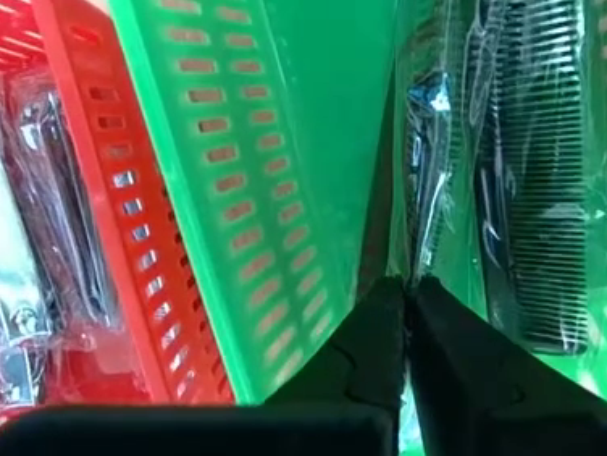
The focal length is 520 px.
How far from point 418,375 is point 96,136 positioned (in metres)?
0.09

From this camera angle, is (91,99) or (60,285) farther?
(60,285)

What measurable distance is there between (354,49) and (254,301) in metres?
0.08

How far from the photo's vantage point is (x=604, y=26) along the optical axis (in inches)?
4.83

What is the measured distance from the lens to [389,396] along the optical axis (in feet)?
0.20

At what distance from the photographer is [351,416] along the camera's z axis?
0.04m

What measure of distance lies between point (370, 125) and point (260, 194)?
0.04 meters

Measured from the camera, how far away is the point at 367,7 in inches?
5.61

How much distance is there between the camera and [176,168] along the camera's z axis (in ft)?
0.36

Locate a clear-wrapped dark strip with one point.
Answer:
(423, 143)

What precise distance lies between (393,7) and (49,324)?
149 mm

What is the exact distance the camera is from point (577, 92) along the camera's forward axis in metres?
0.12

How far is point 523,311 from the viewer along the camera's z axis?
13.3 centimetres

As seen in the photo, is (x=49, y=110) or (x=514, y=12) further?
(x=49, y=110)

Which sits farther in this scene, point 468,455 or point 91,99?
point 91,99

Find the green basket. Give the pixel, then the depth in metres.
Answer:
(275, 126), 0.152 metres

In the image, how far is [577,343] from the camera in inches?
5.11

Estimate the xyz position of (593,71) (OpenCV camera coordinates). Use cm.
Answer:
(7.5, -4.0, 12.6)

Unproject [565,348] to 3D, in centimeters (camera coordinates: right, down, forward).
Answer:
(6.9, 3.2, 13.1)
